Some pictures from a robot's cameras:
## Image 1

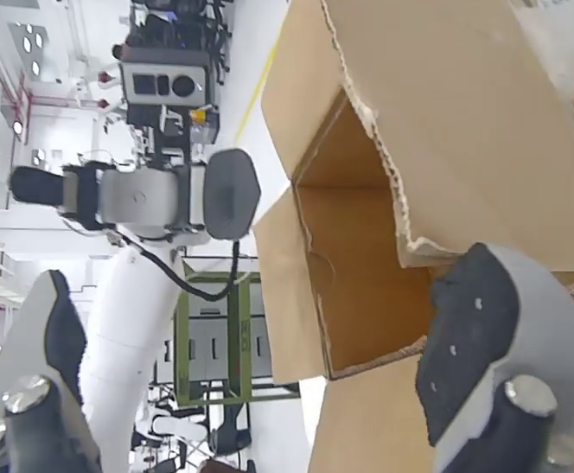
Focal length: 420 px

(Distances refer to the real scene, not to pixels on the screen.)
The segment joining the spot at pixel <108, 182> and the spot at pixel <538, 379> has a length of 28.8 cm.
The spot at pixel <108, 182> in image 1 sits 29.4 cm from the camera.
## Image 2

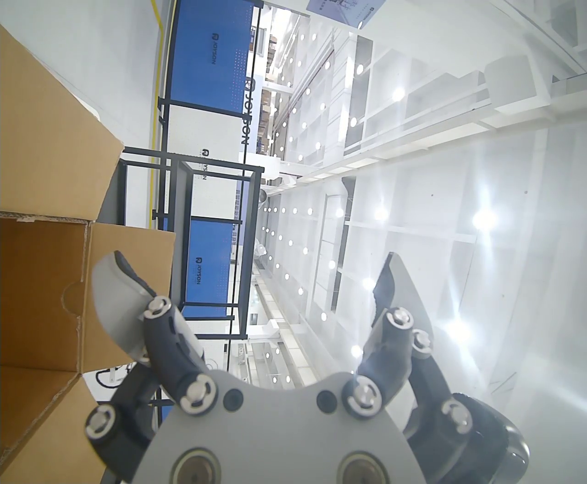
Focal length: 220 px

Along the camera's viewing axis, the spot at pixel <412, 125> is 381.1 cm out.
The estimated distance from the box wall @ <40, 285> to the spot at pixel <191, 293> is 308.5 cm.
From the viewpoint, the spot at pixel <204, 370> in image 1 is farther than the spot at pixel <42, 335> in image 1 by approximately 208.9 cm.
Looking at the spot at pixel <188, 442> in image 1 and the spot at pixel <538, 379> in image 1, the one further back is the spot at pixel <188, 442> in image 1.
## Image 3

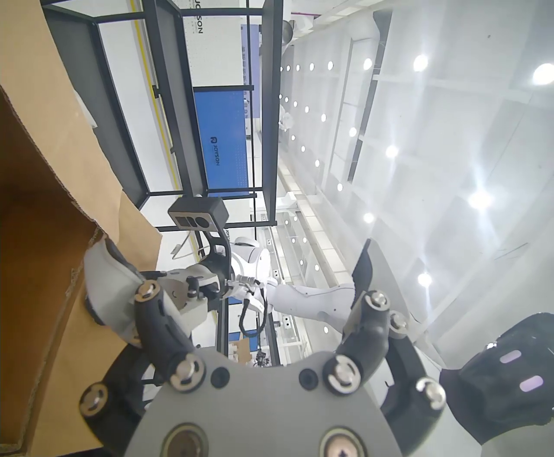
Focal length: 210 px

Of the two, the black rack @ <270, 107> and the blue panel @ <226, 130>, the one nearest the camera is the black rack.
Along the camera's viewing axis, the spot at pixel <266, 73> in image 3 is 70.5 cm out.
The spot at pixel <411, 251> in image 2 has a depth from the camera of 407.1 cm.
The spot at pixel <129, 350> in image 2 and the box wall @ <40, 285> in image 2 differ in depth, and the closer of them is the spot at pixel <129, 350> in image 2.
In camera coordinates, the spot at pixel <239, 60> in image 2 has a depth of 267.9 cm.
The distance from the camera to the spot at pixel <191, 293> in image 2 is 312.9 cm.
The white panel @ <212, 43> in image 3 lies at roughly 210.0 cm from the camera.
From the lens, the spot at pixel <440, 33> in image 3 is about 277.5 cm away.
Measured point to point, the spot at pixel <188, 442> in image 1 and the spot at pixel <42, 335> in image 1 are 417.5 cm apart.
